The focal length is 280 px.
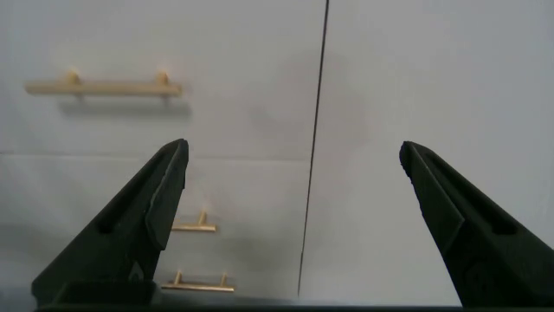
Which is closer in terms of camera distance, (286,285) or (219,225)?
(219,225)

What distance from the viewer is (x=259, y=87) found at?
0.27m

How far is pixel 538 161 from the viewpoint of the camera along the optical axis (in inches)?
13.34

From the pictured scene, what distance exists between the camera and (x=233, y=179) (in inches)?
14.48

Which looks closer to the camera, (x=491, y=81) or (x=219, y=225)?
(x=491, y=81)

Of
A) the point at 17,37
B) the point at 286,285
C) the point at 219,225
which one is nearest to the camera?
the point at 17,37

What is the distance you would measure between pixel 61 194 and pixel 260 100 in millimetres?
331

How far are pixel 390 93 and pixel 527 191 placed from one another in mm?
280

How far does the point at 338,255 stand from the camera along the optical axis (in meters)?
0.52

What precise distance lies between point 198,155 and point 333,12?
0.695 ft

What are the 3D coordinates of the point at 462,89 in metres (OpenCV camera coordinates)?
(0.179, -0.063, 0.268)

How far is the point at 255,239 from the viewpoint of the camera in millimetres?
478

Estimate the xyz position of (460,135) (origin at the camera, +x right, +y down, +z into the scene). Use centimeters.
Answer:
(20.5, -2.2, 31.0)

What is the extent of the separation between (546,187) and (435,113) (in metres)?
0.23

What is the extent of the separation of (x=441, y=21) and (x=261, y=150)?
20.9cm

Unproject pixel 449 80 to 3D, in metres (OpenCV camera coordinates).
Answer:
(0.163, -0.071, 0.261)

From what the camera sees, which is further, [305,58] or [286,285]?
[286,285]

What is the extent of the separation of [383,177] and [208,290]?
44.9 cm

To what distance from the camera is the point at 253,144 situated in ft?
1.06

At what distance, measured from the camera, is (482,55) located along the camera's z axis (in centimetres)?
24.2

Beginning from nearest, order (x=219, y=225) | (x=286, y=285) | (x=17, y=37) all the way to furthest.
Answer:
(x=17, y=37), (x=219, y=225), (x=286, y=285)

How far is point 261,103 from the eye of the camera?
0.28 meters

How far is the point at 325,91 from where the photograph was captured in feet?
0.90
